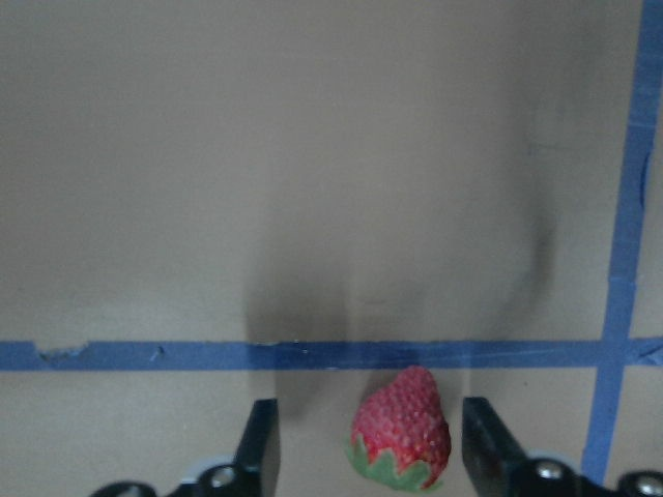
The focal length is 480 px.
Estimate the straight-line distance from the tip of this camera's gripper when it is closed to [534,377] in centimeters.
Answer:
5.9

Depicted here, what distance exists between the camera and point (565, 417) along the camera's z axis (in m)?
0.17

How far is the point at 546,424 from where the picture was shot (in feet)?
0.55

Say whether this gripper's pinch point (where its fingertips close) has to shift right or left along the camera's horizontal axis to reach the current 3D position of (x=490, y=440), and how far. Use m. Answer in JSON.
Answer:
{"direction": "right", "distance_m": 0.030}

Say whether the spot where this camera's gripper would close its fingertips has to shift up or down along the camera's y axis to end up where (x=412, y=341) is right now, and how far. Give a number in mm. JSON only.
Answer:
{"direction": "up", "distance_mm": 28}

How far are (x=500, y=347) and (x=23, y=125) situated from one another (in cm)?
16.3

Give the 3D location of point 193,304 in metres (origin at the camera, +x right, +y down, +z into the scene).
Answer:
(-0.044, 0.017, 0.151)

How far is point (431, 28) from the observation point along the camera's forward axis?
14.2 cm

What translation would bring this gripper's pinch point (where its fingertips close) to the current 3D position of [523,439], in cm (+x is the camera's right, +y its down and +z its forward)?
(5.5, 0.9, 0.9)

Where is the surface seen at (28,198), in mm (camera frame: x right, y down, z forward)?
(-90, -15, 141)

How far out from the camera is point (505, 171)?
5.97 inches

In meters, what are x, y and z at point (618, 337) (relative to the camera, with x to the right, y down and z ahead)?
(0.099, 0.030, 0.165)

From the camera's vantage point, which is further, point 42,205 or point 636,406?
point 636,406

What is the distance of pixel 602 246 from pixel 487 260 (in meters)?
0.04

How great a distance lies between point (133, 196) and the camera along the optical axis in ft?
0.47

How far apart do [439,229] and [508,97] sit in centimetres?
4.5

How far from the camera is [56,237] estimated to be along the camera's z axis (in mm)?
144

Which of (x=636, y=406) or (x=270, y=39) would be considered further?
(x=636, y=406)

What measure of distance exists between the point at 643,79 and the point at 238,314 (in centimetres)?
14.8

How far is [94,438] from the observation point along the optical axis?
6.12 inches

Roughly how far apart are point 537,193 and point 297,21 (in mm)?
91

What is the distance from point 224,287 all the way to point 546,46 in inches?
4.87

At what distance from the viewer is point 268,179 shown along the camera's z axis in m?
0.15

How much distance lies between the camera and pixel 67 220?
0.470 feet
